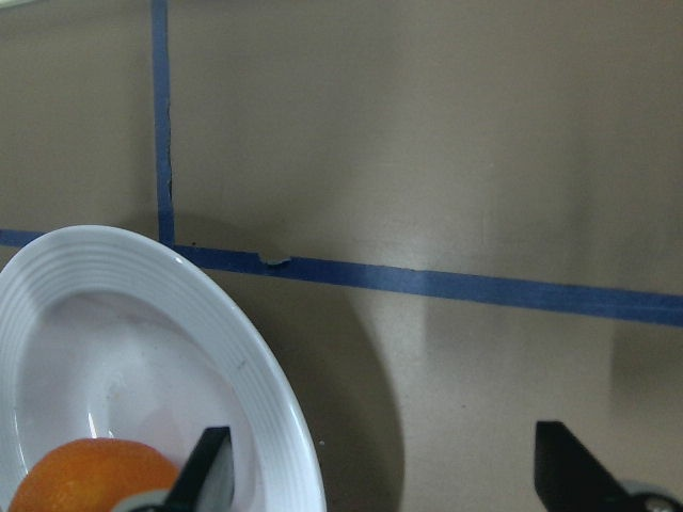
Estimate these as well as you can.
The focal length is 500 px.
Q: Tell me the sideways distance I'd have to cover to line up with the orange.
A: 11.9 cm left
Q: How much should the hand move in the plane at right angles to the fingers to point right at the white round plate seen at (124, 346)?
A: 12.5 cm left, 0.1 cm up
Q: Forward distance along the approach axis, fingertips to the orange?
A: 4.2 cm
